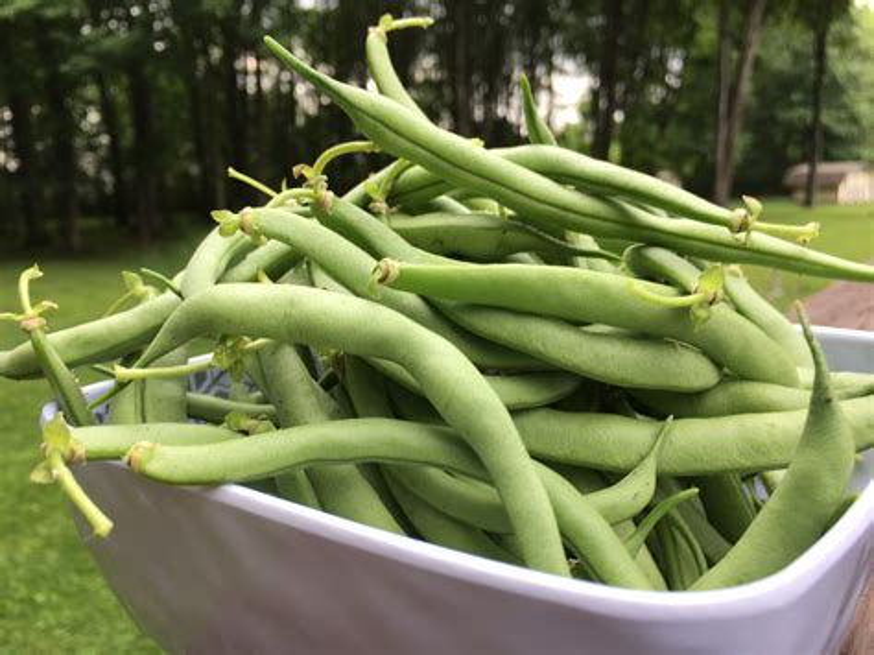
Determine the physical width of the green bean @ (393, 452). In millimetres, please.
Probably around 8 mm.
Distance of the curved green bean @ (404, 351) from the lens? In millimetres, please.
The depth is 308 mm.
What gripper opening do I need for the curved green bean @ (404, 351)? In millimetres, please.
About 10 mm across.
